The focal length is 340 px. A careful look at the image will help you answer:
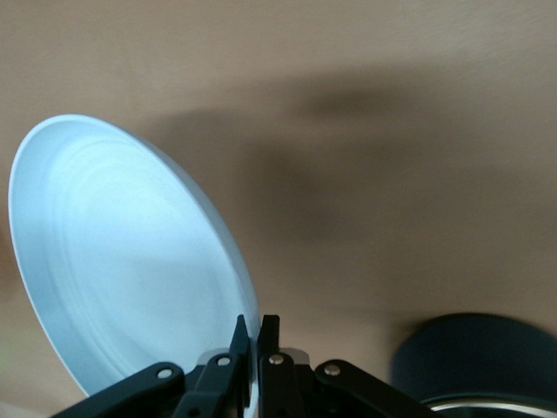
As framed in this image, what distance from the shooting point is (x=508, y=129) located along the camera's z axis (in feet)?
0.719

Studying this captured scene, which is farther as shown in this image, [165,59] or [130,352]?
[165,59]

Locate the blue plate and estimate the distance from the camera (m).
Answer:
(122,260), 0.207 m

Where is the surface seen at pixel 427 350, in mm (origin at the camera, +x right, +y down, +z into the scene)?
(114, 109, 259)

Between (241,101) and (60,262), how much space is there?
0.176 metres

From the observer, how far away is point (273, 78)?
0.259 metres

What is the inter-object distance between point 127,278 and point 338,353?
22.2 centimetres

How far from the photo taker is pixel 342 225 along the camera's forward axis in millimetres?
284

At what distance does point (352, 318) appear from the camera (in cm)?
31.3

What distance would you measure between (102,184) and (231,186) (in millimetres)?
131

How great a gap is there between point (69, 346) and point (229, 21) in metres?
0.257

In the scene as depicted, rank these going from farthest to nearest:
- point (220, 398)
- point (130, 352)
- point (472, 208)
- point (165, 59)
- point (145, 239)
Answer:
point (165, 59) > point (472, 208) > point (130, 352) > point (145, 239) > point (220, 398)

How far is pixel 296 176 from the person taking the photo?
282 millimetres

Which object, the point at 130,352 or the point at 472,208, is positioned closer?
the point at 130,352

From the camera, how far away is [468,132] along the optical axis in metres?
0.228

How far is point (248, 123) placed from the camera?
280mm

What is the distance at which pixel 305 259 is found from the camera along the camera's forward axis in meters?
0.308

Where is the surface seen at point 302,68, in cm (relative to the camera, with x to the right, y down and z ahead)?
(1.6, -10.5, 24.9)
